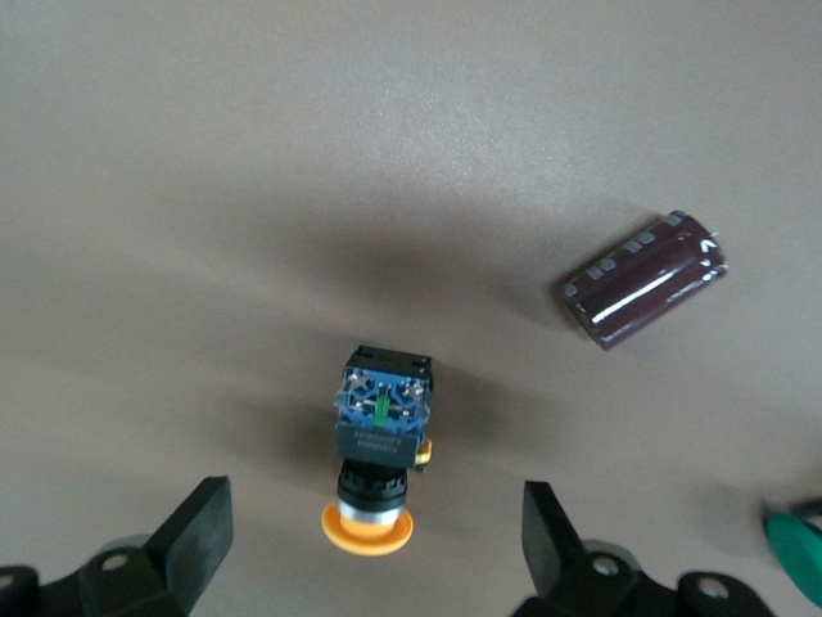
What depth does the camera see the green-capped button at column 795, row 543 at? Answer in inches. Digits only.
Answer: 8.1
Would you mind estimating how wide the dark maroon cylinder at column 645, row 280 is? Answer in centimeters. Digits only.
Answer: 3.0
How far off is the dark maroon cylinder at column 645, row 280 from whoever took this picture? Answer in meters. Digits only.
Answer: 0.176
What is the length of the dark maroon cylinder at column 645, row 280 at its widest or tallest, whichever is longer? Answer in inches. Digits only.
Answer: 2.1
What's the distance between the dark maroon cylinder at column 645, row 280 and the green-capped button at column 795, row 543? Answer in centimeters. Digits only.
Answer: 13.5
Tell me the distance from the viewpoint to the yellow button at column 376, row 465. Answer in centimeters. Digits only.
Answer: 19.8
